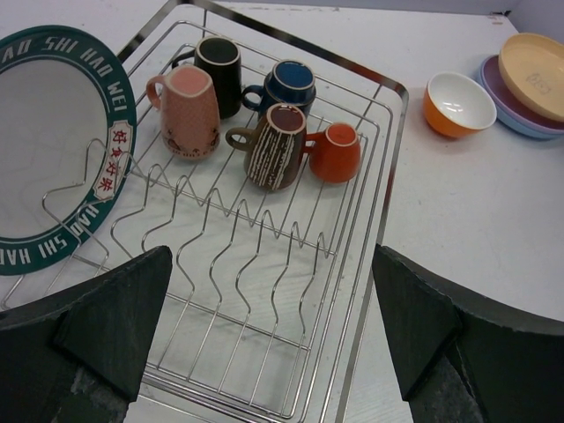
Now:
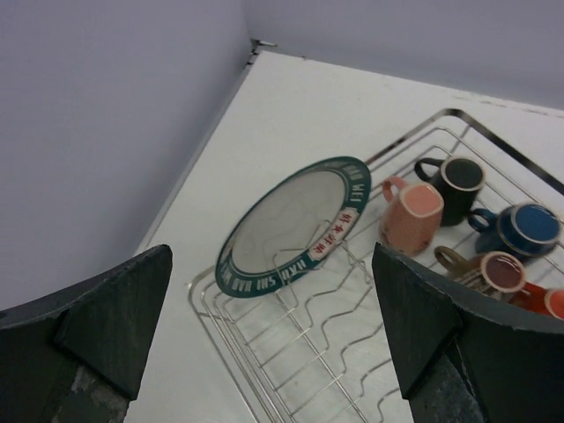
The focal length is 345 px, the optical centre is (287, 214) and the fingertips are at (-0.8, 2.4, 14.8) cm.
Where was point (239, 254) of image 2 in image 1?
out of view
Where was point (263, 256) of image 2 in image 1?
[26, 210]
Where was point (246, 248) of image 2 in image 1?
out of view
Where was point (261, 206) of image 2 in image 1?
out of view
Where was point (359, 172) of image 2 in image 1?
[104, 61]
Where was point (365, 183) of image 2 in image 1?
[120, 80]
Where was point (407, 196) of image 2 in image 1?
[173, 80]
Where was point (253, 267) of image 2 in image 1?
[19, 229]
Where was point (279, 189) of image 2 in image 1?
out of view
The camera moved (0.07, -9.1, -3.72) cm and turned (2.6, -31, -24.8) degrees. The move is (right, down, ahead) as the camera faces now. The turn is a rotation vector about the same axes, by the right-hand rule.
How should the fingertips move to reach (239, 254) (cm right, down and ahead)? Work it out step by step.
Same point in image 1: out of view, so can't triangulate
Estimated depth ≈ 35.3 cm
Right of the camera = (x - centre x) · depth / focal length = (239 - 287) · 35.3 / 345 = -4.9 cm
Down from the camera = (y - centre y) · depth / focal length = (254 - 214) · 35.3 / 345 = 4.1 cm
Offset = (right, down, depth) - fingertips = (-4.9, 4.1, 35.3) - (-0.8, 2.4, 14.8) = (-4.1, 1.7, 20.5) cm
Would the fingertips close on that exact spot? no
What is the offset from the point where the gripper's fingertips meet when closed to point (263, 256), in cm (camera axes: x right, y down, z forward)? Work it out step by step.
Same point in image 1: (26, 210)
Lens distortion: small
Without the rotation = (26, 210) rotated by (-2.6, 31, 24.8) degrees = (263, 173)
Disparity in y = 173 - 256 = -83 px
Pixels from centre = 173 - 214 = -41 px
Depth = (focal length · move down - pixels from centre · move ahead) / disparity = (345 · (-9.1) - (-41) · (-3.72)) / (-83) = (-3139.5 - 152.52) / (-83) = -3292.02 / (-83) = 39.7 cm
Right of the camera = (x - centre x) · depth / focal length = (263 - 287) · 39.7 / 345 = -2.8 cm
Down from the camera = (y - centre y) · depth / focal length = (256 - 214) · 39.7 / 345 = 4.8 cm
Offset = (right, down, depth) - fingertips = (-2.8, 4.8, 39.7) - (-0.8, 2.4, 14.8) = (-2.0, 2.4, 24.9) cm
Would the fingertips close on that exact spot? no
